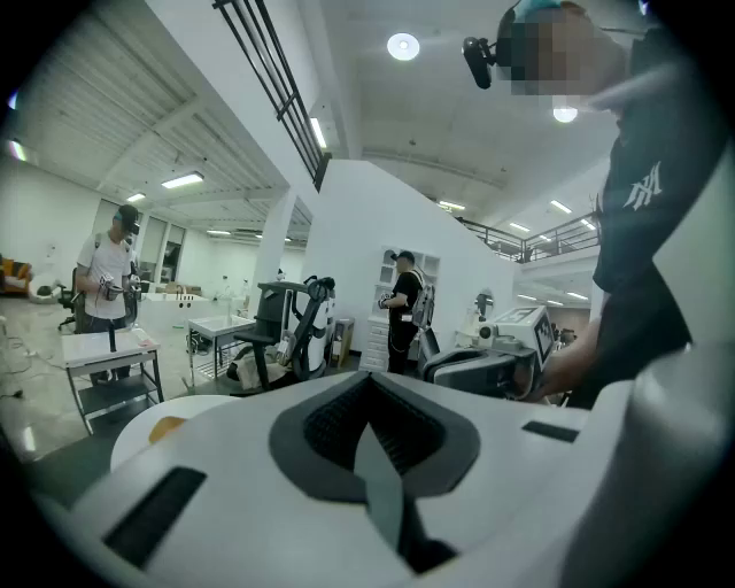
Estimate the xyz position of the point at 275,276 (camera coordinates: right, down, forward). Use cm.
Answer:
(-118.8, -20.0, 211.4)

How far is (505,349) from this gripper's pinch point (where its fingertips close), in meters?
0.182

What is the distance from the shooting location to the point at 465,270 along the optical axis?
2728 mm

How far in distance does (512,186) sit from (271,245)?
6.652 m

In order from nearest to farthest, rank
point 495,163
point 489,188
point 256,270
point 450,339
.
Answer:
1. point 256,270
2. point 450,339
3. point 495,163
4. point 489,188

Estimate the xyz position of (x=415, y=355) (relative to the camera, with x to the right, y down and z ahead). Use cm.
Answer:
(80.8, 106.1, 273.2)

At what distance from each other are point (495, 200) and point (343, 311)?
6.491m

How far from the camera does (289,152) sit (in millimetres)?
1785

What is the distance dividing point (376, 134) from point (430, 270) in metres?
4.198

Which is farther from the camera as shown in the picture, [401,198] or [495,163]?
[495,163]

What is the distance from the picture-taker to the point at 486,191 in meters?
4.755

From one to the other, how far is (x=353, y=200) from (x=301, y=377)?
2.929 m

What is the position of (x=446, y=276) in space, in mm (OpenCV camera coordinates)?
(1318, -254, 2722)

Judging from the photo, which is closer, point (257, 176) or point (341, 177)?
point (257, 176)

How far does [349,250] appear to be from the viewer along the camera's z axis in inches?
114.14

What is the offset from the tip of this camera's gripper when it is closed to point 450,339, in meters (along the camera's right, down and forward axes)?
(1.386, 0.739, 2.549)

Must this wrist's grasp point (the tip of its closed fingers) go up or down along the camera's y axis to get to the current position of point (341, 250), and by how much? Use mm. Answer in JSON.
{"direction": "up", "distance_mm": 750}

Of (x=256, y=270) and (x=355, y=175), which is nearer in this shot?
(x=256, y=270)

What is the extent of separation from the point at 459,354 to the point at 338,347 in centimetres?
224.5

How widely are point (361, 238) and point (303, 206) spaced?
111.8 cm

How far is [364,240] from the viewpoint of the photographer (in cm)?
287.9

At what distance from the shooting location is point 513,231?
5263 millimetres

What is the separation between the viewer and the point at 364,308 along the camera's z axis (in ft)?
9.171

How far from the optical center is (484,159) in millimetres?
3599

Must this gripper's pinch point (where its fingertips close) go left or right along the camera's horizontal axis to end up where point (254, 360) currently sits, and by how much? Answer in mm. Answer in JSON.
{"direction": "left", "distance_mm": 713}

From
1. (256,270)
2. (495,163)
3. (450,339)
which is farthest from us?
(495,163)

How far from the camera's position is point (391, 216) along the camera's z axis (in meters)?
2.852
